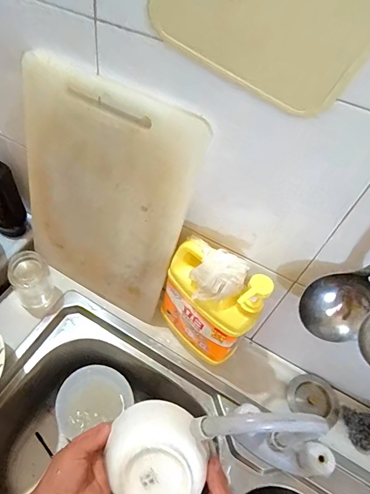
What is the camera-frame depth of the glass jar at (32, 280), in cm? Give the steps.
Edges: (30, 250), (30, 309)
Physical size parallel to the image plane: about 10.9 cm
Size in pixels = 309 - 250 = 59 px
Focal length: about 360 px
Distance from the camera = focal length * physical size / size in pixels = 360 * 10.9 / 59 = 66.5 cm
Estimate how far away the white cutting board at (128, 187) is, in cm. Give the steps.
Edges: (135, 88), (73, 281)
Physical size parallel to the image plane: about 32.0 cm
Size in pixels = sqrt((135 - 73)^2 + (281 - 88)^2) = 203 px
Distance from the camera = focal length * physical size / size in pixels = 360 * 32.0 / 203 = 56.7 cm
